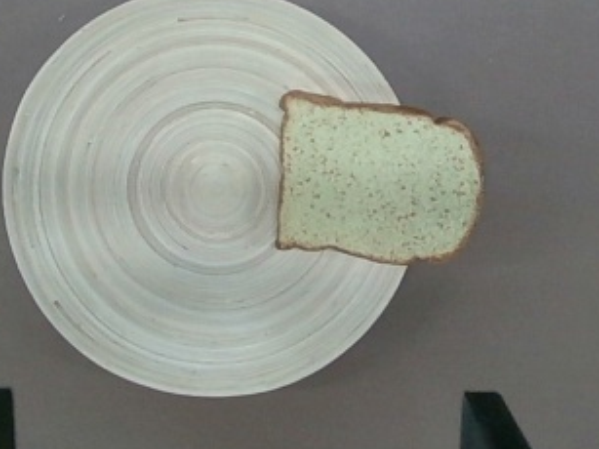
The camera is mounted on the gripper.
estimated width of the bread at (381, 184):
13.9 cm
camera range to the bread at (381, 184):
52.1 cm
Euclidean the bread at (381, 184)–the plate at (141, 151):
17.9 cm
